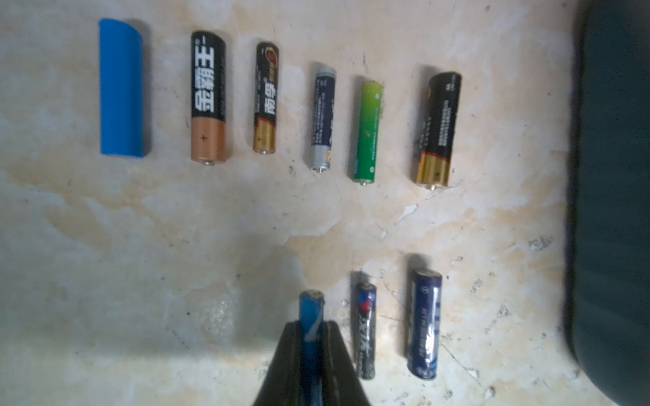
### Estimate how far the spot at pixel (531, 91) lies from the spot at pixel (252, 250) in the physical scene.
Around 6.5 in.

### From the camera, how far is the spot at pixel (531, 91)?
Around 4.8 in.

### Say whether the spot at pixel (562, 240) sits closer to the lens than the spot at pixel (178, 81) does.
No.

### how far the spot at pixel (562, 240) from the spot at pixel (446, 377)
Around 3.8 in.

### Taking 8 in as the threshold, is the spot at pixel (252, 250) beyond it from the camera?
No.

